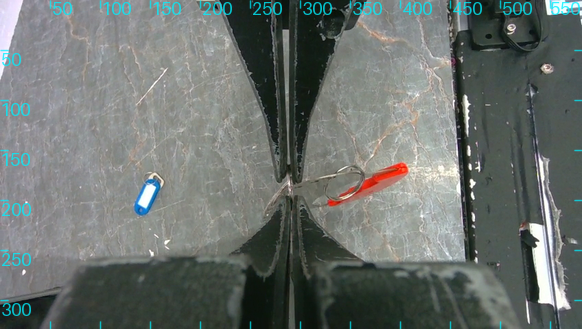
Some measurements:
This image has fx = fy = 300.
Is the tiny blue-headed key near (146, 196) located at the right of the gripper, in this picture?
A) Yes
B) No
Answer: B
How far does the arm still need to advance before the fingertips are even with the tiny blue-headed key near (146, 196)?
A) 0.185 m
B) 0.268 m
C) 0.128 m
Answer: C
